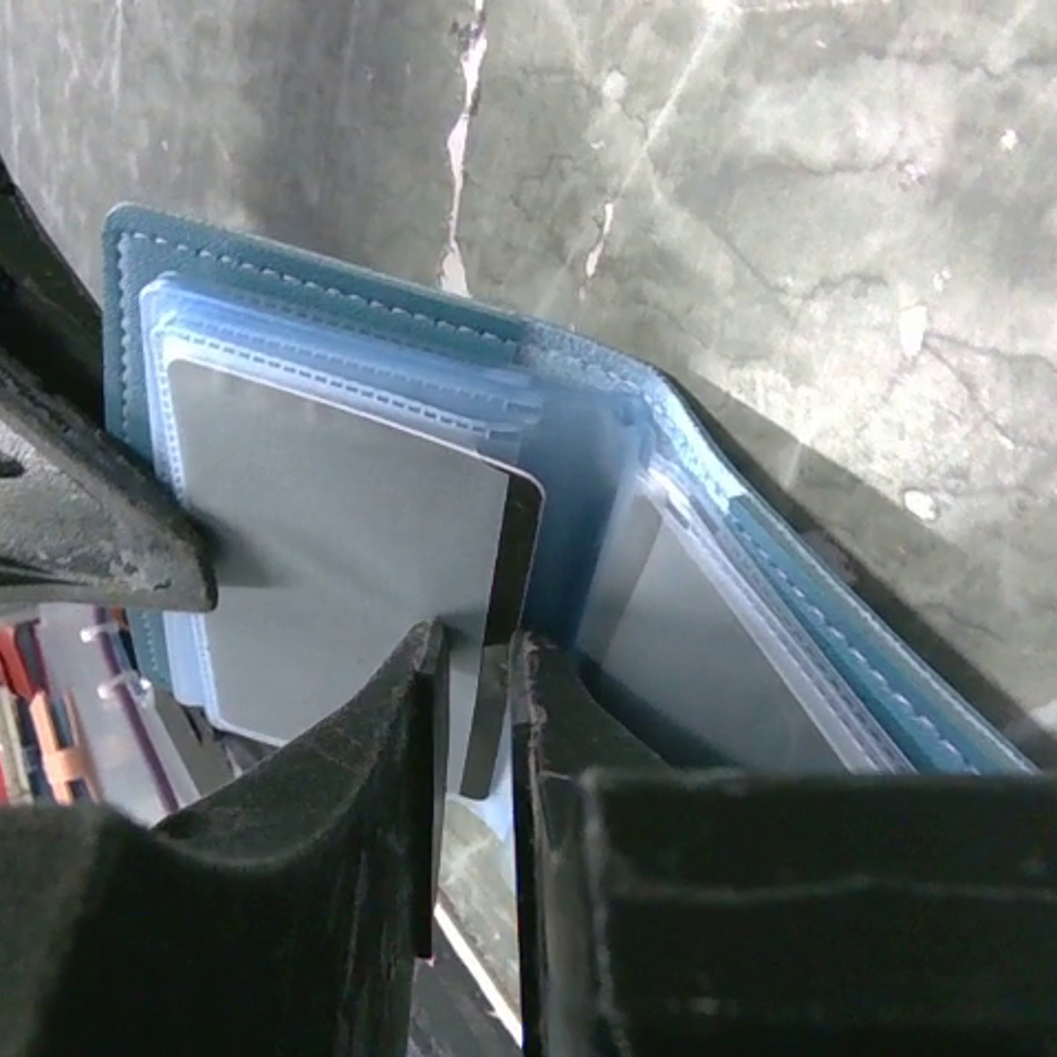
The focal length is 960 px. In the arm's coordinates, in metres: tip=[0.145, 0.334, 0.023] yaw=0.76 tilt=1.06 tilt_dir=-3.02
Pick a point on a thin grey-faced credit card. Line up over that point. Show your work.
Thin grey-faced credit card: pixel (371, 522)
Spot straight below the gripper: (484, 643)
Error right in the picture ~ -0.006 m
Error up in the picture ~ 0.021 m
Picture right, in the arm's axes = (cos(yaw), sin(yaw)) = (cos(0.76), sin(0.76)) = (0.725, 0.689)
Picture up, in the arm's axes = (-sin(yaw), cos(yaw)) = (-0.689, 0.725)
Move = error right * picture right + error up * picture up = -0.006 * (0.725, 0.689) + 0.021 * (-0.689, 0.725) = (-0.019, 0.011) m
New position = tip + move = (0.145, 0.334) + (-0.019, 0.011) = (0.126, 0.345) m
Length of the move = sqrt((-0.019)**2 + 0.011**2) = 0.022 m
Lined up before the move (within 0.02 m)? 0.022 >= 0.02, so no
